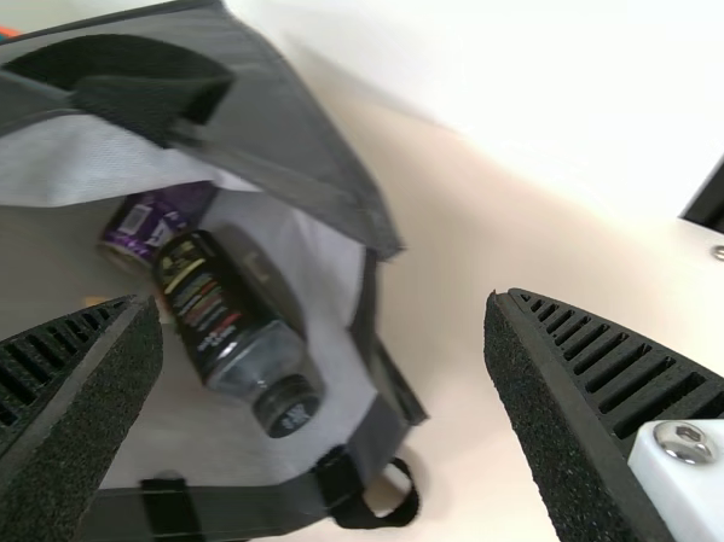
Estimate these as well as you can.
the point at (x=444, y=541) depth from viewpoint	28 centimeters.
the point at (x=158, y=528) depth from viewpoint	19 centimeters.
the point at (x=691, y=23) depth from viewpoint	27 centimeters.
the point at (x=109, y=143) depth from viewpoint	16 centimeters.
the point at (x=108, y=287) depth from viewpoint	36 centimeters.
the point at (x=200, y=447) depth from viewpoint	24 centimeters.
